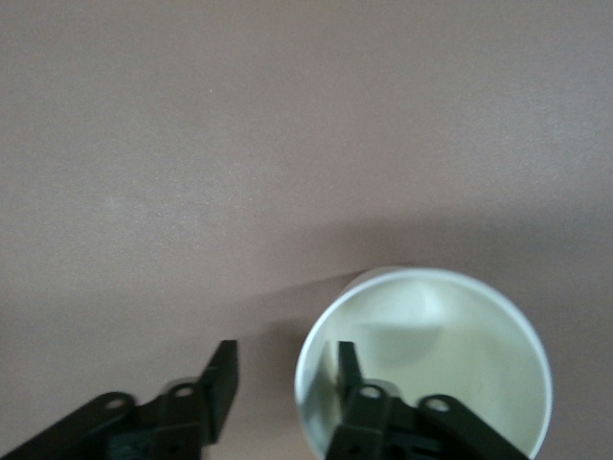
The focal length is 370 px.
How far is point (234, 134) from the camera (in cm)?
19.7
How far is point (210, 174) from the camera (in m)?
0.198
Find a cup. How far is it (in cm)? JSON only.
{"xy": [431, 331], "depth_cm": 18.7}
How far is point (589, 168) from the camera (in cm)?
19.1
